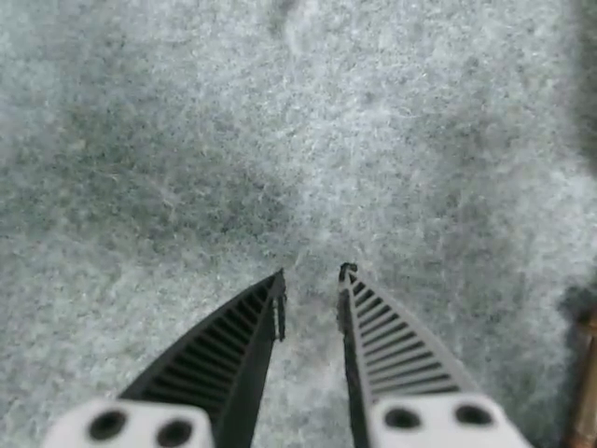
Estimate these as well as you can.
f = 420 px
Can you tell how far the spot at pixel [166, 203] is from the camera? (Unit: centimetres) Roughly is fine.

16

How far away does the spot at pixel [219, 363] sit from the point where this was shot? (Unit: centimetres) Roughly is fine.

9

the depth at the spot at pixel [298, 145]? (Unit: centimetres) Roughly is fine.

16

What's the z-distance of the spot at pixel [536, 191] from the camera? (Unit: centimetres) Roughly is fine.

17

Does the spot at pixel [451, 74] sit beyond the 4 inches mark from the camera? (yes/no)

Yes.

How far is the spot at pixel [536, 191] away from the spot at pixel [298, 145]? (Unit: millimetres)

95

